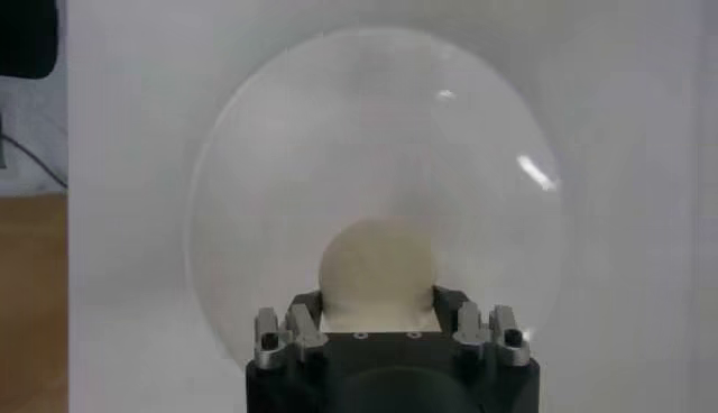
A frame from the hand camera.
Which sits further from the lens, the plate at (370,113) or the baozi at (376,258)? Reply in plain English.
The plate is further.
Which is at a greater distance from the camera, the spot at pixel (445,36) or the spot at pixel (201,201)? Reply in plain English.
That's the spot at pixel (445,36).
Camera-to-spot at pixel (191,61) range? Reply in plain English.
It's about 28 centimeters away.
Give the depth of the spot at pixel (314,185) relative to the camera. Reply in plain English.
The camera is 29 centimeters from the spot at pixel (314,185).
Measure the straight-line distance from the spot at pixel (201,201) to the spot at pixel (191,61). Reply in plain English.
I get 11 centimeters.
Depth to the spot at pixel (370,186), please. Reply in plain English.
I'd say 31 centimeters.
